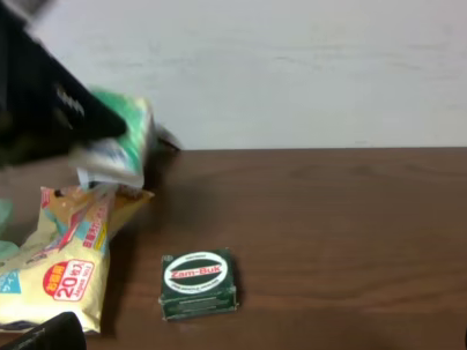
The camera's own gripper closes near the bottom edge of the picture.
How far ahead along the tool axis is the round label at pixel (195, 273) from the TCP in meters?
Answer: Around 0.201 m.
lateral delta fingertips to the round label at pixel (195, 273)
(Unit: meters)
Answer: Left by 0.064 m.
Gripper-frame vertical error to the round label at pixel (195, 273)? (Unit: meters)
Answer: Down by 0.117 m.
